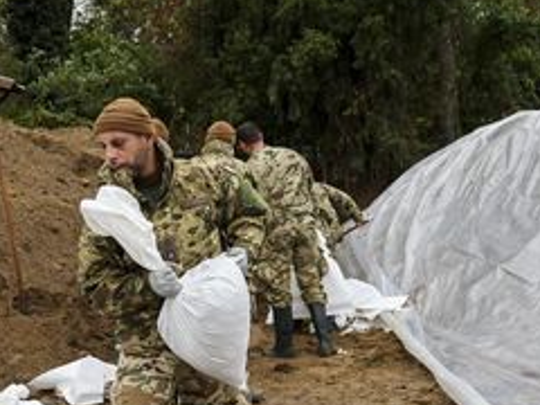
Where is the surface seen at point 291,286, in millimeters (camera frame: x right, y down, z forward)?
(157, 617, 7373)

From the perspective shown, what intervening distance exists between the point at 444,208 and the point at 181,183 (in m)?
5.62

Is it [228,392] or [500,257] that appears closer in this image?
[228,392]

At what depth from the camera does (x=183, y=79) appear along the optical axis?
12.8m

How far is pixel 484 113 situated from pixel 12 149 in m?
7.03

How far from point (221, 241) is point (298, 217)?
349 cm

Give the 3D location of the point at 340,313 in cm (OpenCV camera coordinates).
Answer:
(57, 89, 804)

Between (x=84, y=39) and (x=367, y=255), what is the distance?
15696mm

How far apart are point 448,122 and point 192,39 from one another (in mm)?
3486

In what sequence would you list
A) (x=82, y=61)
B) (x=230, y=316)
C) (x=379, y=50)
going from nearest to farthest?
1. (x=230, y=316)
2. (x=379, y=50)
3. (x=82, y=61)

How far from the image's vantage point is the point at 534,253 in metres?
7.09

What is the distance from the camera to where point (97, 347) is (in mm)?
7559

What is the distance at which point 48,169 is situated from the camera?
9610 mm

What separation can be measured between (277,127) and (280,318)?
5453 millimetres

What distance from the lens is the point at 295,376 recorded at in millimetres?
6726

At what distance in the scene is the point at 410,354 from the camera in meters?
6.95

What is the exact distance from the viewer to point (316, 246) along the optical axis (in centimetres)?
720

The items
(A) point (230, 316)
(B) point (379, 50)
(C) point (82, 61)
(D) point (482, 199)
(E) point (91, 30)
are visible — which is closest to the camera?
(A) point (230, 316)

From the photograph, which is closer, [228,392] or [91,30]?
[228,392]

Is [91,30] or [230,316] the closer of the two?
[230,316]

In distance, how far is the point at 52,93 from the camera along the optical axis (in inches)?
786

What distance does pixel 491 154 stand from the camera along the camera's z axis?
29.2 ft

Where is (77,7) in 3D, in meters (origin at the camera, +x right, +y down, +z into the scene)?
(-5.33, -5.38, 28.75)
